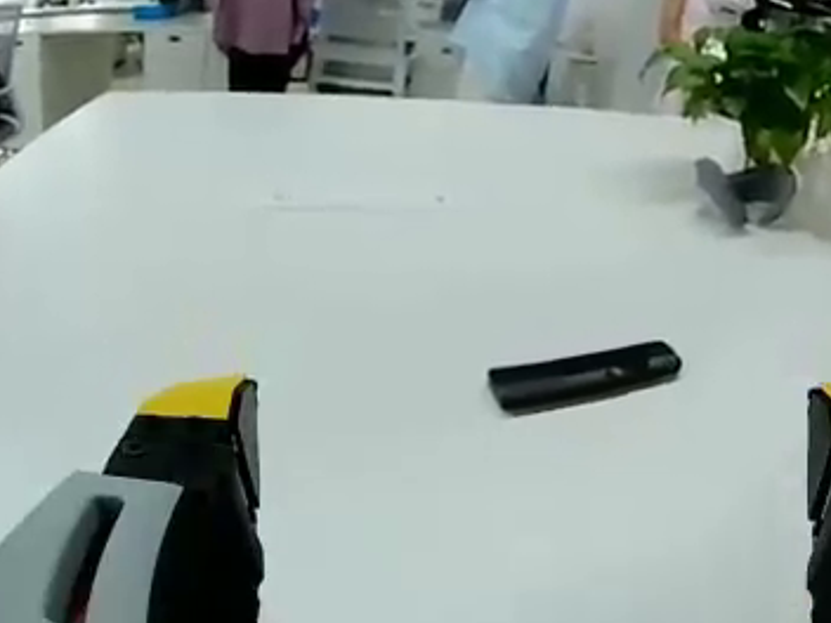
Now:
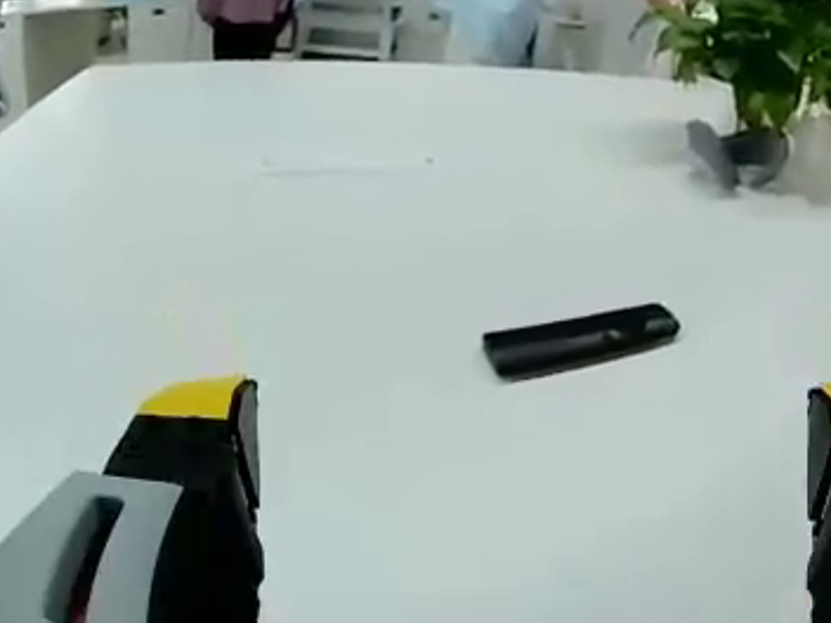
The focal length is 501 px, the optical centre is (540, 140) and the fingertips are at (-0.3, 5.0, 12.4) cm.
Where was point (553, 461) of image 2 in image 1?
[554, 492]
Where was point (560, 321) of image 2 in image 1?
[564, 358]
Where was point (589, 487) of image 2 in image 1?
[588, 518]
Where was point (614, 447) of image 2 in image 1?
[615, 480]
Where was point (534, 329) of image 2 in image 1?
[539, 365]
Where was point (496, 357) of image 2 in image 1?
[501, 392]
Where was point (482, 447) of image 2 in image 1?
[485, 478]
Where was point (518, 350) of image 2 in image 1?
[522, 386]
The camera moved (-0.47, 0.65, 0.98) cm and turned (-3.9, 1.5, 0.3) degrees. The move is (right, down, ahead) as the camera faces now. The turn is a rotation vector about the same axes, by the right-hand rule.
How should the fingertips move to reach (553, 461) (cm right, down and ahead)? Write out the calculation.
Same point in image 1: (554, 492)
Lens distortion: too large to triangulate
Estimated depth ~ 24.1 cm
Right of the camera ~ 0.7 cm
Down from the camera ~ 18.1 cm
Offset = (right, down, depth) - fingertips = (0.7, 18.1, 24.1) - (-0.3, 5.0, 12.4) = (1.0, 13.1, 11.7) cm
Would closing now pinch that exact spot? no
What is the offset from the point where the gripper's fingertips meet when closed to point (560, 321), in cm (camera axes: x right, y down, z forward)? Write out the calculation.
Same point in image 1: (564, 358)
Lens distortion: small
Corrected for the turn = (564, 358) rotated by (3.9, -1.5, -0.3) degrees = (551, 318)
Disparity in x = 551 - 560 = -9 px, too small to triangulate
Estimated depth ~ 34.6 cm
Right of the camera ~ 1.4 cm
Down from the camera ~ 13.1 cm
Offset = (right, down, depth) - fingertips = (1.4, 13.1, 34.6) - (-0.3, 5.0, 12.4) = (1.7, 8.1, 22.2) cm
Would closing now pinch that exact spot? no
